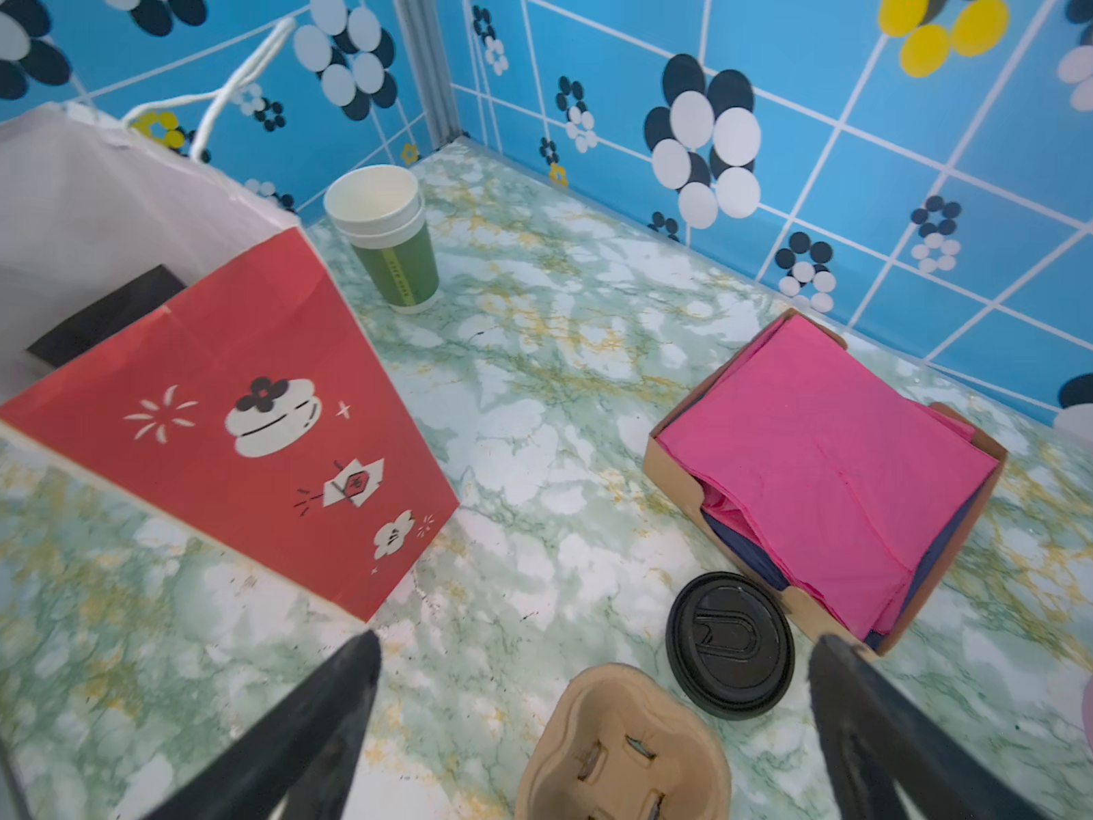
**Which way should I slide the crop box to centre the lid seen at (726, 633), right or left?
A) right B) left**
A)

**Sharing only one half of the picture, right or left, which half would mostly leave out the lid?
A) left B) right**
A)

